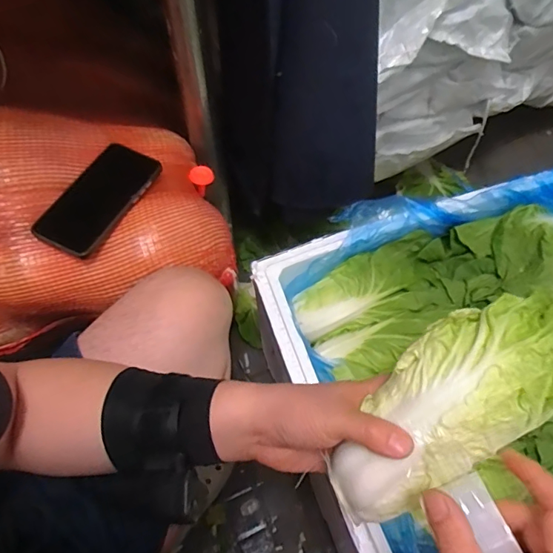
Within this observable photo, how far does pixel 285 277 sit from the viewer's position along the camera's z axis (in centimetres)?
65.4

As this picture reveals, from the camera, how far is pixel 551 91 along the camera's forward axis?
1.014m

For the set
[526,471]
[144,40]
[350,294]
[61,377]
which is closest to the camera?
[526,471]

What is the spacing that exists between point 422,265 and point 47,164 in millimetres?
543

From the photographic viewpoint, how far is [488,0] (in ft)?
2.252

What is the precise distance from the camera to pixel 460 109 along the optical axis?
36.22 inches

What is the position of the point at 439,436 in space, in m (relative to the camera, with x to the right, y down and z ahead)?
(0.104, 0.102, 0.303)

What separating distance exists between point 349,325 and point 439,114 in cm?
46.7

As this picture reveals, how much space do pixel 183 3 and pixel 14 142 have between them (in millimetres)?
255

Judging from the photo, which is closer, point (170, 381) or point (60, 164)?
point (170, 381)

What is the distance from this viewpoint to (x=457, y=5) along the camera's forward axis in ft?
2.176

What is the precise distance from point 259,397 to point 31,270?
13.66 inches

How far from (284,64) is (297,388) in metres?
0.411

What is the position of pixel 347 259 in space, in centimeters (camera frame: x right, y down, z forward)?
(10.2, -2.5, 68.5)

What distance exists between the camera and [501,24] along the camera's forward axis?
721 millimetres

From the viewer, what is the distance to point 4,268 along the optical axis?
546 mm

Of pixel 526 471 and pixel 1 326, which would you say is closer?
pixel 526 471

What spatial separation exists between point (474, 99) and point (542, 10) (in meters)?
0.168

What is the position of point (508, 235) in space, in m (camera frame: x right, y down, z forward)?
(0.347, -0.062, 0.714)

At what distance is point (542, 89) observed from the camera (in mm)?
973

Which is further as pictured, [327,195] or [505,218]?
[327,195]

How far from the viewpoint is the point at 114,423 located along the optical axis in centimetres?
38.1

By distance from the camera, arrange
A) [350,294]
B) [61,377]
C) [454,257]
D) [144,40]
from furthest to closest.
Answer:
[144,40], [454,257], [350,294], [61,377]
